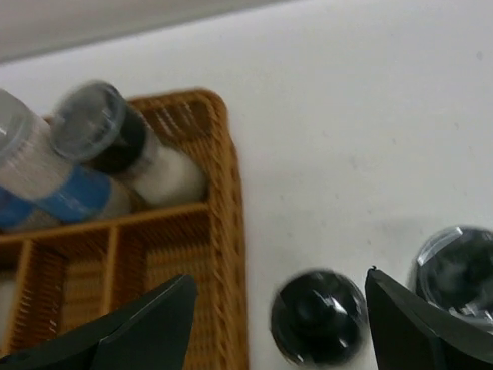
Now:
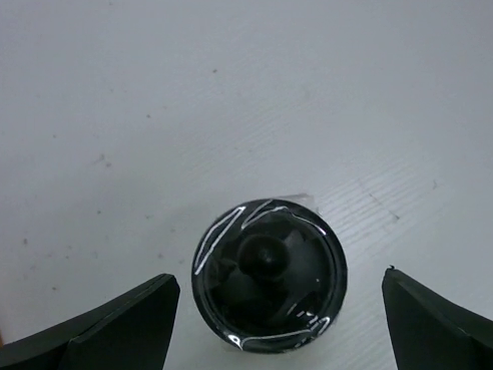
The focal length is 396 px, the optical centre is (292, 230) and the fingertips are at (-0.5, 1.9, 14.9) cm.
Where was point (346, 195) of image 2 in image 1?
out of view
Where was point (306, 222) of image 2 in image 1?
out of view
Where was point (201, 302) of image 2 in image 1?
[418, 282]
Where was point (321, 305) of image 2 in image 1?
out of view
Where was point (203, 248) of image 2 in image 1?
[427, 248]
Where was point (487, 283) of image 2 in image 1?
out of view
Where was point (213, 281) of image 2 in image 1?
[434, 272]
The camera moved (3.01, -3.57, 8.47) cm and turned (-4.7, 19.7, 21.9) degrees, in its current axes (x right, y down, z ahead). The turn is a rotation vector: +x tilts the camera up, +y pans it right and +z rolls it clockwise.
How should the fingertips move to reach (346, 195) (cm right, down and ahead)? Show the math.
In image 1: out of view, so can't triangulate
Depth by eye ≈ 27.8 cm
Right of the camera = (x - centre x) × depth / focal length = (346 - 292) × 27.8 / 396 = 3.8 cm
Down from the camera = (y - centre y) × depth / focal length = (195 - 230) × 27.8 / 396 = -2.5 cm
From the fingertips = (right, down, depth) - fingertips = (3.8, -2.5, 27.8) - (-0.5, 1.9, 14.9) = (4.3, -4.4, 12.9) cm
Between the fingers? no
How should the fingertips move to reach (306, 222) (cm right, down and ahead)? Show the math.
In image 1: out of view, so can't triangulate
Depth by eye ≈ 16.6 cm
Right of the camera = (x - centre x) × depth / focal length = (306 - 292) × 16.6 / 396 = 0.6 cm
Down from the camera = (y - centre y) × depth / focal length = (222 - 230) × 16.6 / 396 = -0.3 cm
From the fingertips = (right, down, depth) - fingertips = (0.6, -0.3, 16.6) - (-0.5, 1.9, 14.9) = (1.1, -2.2, 1.7) cm
Between the fingers? no
